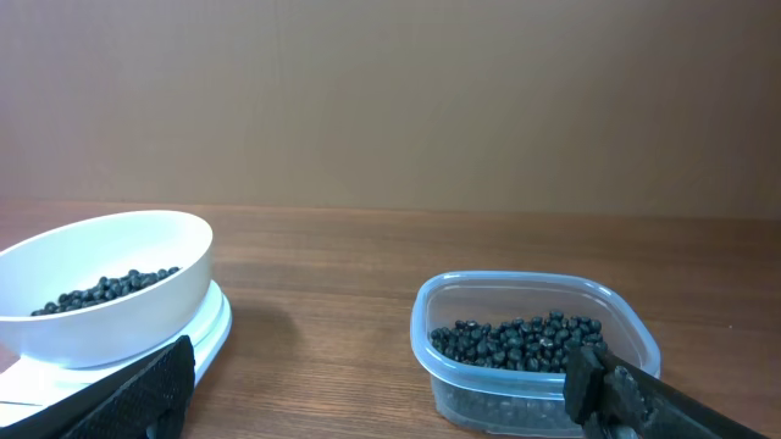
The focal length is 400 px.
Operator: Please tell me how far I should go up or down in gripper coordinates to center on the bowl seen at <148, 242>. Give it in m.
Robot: 0.112 down
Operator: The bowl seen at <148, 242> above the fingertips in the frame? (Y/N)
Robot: Y
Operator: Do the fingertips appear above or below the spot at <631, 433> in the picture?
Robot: above
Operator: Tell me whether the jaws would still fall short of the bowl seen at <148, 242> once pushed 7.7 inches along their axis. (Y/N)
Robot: Y
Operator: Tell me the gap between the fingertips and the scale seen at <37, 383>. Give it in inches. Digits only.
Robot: 13.5
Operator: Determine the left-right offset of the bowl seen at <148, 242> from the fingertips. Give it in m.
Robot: 0.238 left
